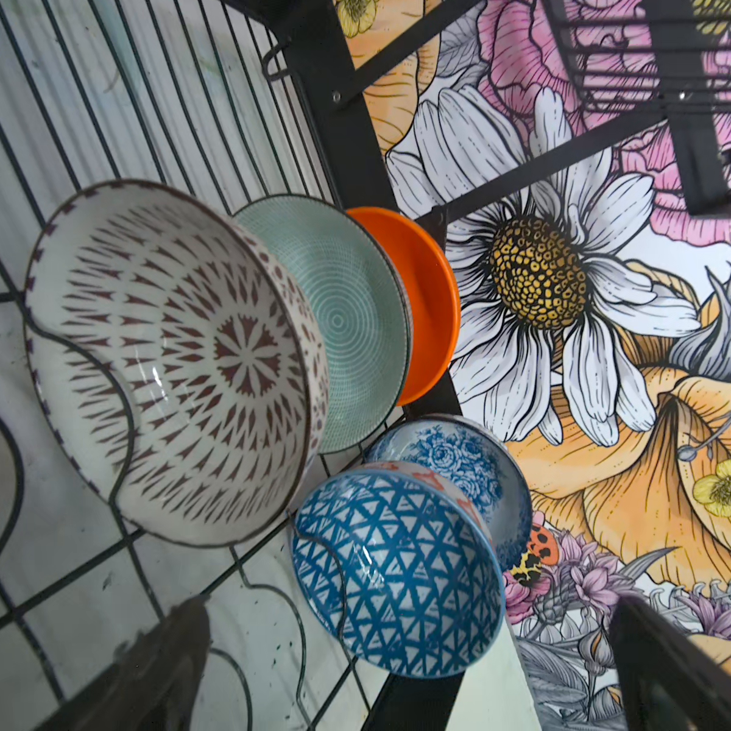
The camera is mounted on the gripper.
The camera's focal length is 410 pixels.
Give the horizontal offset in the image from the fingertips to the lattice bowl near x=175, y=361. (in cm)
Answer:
10.2 left
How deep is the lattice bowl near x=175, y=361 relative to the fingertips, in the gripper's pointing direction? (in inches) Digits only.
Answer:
4.2
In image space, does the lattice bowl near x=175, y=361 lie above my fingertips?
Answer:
yes
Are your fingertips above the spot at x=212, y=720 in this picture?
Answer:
yes
